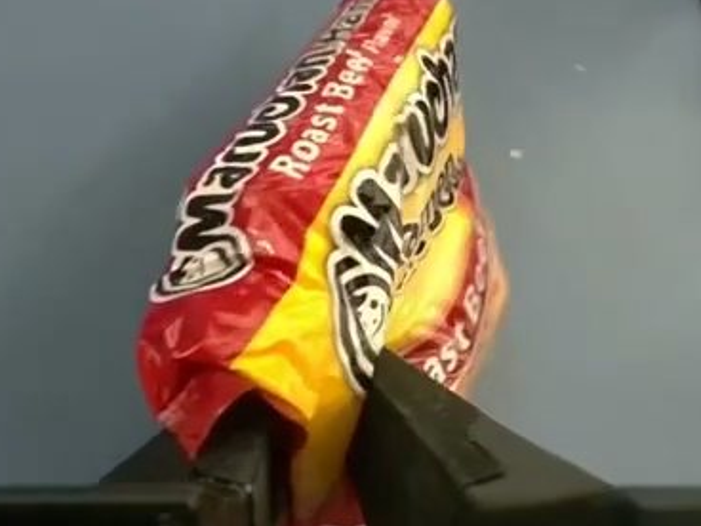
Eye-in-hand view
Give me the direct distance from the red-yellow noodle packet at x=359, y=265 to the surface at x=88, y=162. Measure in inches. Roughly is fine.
Roughly 3in

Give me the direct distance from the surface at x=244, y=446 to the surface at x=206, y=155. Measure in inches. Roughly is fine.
Roughly 5in

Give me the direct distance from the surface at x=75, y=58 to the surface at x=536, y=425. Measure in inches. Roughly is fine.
Roughly 8in

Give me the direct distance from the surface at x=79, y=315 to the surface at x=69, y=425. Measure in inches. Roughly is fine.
Roughly 1in

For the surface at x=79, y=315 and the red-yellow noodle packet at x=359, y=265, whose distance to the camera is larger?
The surface at x=79, y=315

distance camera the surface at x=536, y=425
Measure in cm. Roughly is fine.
Roughly 24cm

